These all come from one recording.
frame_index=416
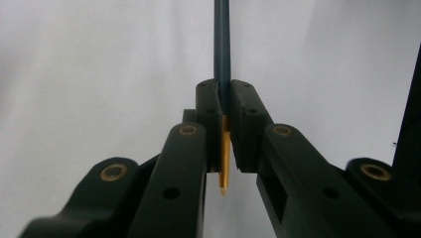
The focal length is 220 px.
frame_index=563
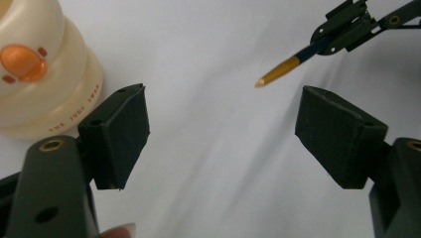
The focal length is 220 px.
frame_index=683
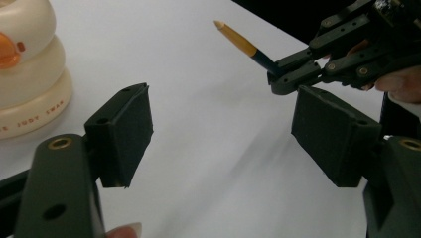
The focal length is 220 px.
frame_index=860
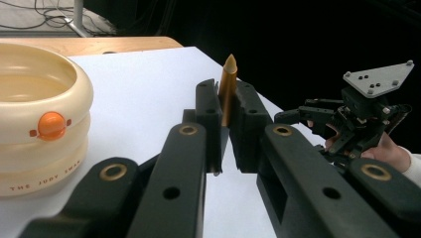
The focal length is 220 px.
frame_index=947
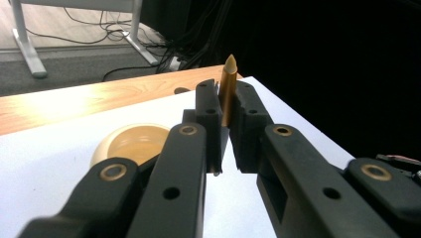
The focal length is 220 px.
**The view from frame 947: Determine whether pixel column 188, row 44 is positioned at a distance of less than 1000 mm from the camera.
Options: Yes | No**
No

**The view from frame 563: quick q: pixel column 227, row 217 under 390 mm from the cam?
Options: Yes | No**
Yes

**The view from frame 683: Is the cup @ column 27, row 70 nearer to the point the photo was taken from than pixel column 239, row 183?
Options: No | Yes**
Yes

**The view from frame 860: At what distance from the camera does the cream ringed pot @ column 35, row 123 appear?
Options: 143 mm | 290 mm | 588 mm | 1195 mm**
143 mm

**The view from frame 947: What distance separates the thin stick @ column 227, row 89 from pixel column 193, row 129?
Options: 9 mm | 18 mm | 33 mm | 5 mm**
33 mm

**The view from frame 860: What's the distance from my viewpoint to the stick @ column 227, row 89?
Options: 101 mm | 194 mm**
101 mm

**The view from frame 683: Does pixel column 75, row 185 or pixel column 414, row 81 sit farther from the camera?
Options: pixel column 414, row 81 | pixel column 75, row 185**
pixel column 414, row 81

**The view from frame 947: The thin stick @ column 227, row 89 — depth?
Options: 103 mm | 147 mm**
103 mm

